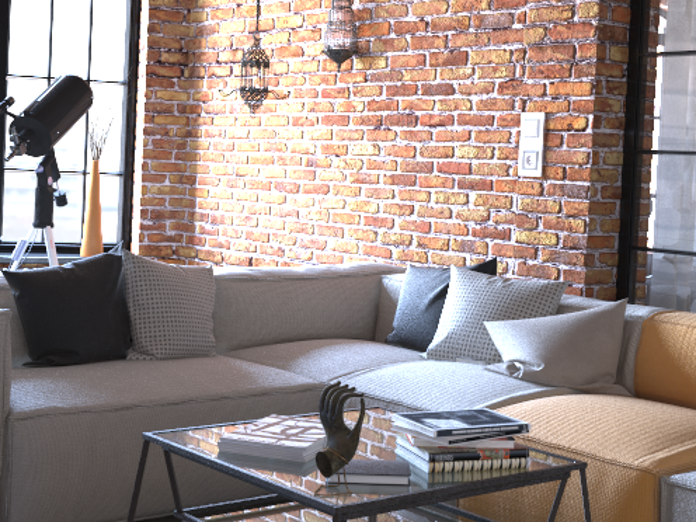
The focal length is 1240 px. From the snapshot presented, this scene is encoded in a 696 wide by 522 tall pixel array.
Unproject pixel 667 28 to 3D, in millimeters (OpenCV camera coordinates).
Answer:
(1215, -883, 4670)

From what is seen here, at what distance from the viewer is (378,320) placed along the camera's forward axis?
16.9 ft

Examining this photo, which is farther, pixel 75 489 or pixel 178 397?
pixel 178 397

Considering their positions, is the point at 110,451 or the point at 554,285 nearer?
the point at 110,451

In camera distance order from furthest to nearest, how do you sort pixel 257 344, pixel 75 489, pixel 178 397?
1. pixel 257 344
2. pixel 178 397
3. pixel 75 489

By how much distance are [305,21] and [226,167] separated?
0.98 m

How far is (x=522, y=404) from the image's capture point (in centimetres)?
373

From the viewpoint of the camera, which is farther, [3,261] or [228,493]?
[3,261]

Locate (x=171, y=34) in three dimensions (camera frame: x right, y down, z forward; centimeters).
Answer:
(-98, -127, 691)

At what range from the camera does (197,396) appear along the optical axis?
384cm

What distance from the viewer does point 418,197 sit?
18.0 ft

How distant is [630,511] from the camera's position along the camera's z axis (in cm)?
316

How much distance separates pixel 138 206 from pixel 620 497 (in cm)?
435

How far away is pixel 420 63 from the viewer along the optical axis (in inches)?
215

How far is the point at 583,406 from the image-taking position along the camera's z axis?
3.65 metres

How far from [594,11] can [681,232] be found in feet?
2.95

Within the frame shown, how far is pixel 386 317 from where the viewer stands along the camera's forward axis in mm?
5101

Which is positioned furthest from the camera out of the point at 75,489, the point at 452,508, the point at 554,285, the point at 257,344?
the point at 257,344

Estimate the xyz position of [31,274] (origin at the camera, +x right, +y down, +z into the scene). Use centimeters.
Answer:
(-103, 4, 409)

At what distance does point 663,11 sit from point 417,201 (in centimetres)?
139

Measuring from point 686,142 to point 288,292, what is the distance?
1627 millimetres

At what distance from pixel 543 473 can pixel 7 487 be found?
152 cm

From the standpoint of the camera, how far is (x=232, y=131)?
6.62 meters
